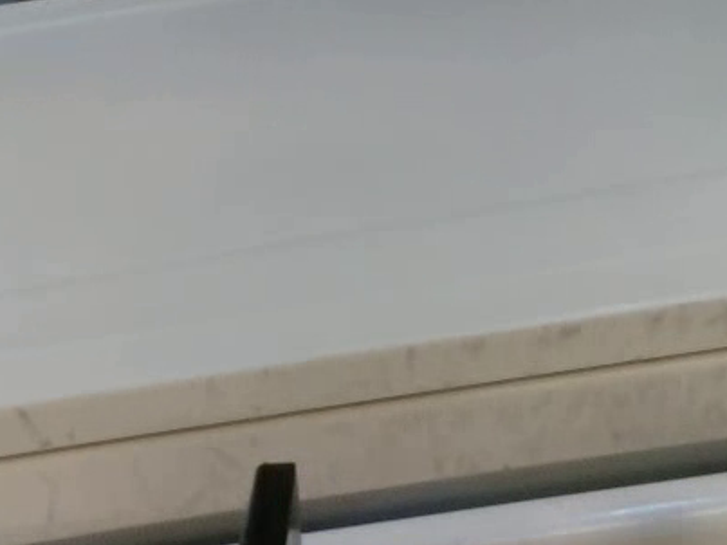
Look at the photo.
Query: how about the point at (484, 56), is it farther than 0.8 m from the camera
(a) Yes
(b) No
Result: b
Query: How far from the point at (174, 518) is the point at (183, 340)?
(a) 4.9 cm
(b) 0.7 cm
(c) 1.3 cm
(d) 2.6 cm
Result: a
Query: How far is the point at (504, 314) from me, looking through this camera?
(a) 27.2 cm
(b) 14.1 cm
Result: a
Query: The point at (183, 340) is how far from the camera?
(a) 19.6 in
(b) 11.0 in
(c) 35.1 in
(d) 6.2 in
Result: b
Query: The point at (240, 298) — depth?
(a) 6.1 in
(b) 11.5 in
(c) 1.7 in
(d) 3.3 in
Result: b
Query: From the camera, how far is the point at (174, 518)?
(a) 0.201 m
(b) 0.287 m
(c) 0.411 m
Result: b
